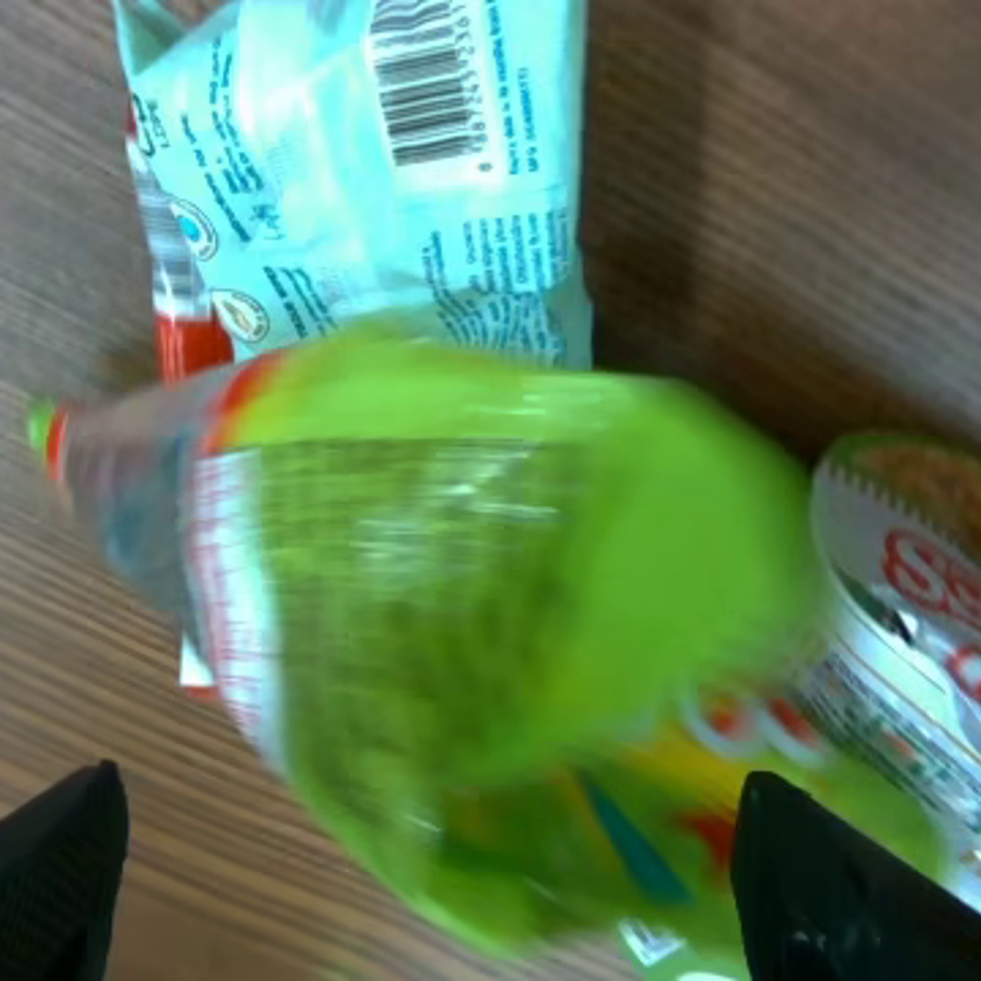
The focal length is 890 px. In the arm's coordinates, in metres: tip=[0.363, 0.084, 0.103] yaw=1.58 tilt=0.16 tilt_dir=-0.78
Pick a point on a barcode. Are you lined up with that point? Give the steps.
Barcode: pixel (450, 126)
Going straight down, the gripper lands at: (489, 382)
Gap right in the picture ≈ -0.004 m
Gap up in the picture ≈ 0.059 m
Picture right, in the arm's axes = (cos(yaw), sin(yaw)) = (cos(1.58), sin(1.58)) = (-0.009, 1.000)
Picture up, in the arm's axes = (-sin(yaw), cos(yaw)) = (-1.000, -0.009)
Move = gap right · picture right + gap up · picture up = -0.004 · (-0.009, 1.000) + 0.059 · (-1.000, -0.009) = (-0.059, -0.005) m
Target = tip + move = (0.363, 0.084) + (-0.059, -0.005) = (0.304, 0.079) m
Distance to move = √((-0.059)² + (-0.005)²) = 0.059 m
Lined up (within 0.02 m)? 0.059 ≥ 0.02, so no
